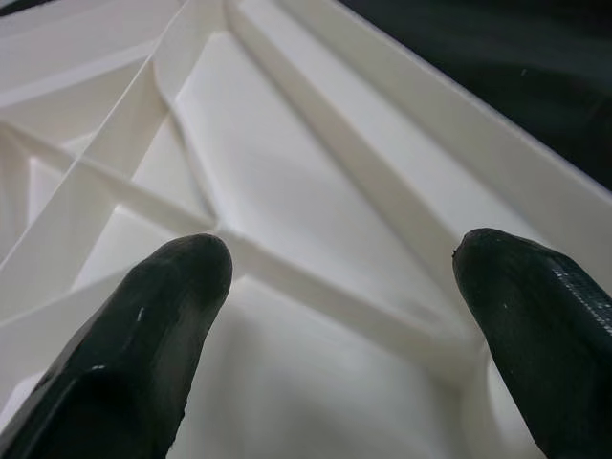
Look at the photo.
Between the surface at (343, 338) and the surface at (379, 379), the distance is 17 mm.
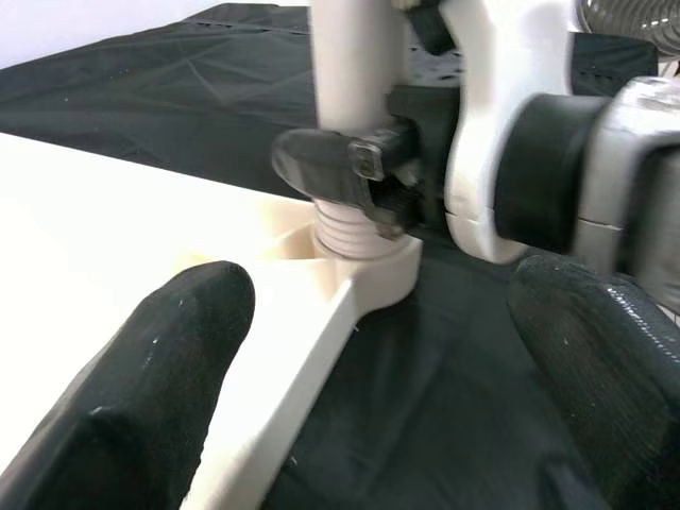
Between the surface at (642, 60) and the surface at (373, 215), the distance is 450 mm.
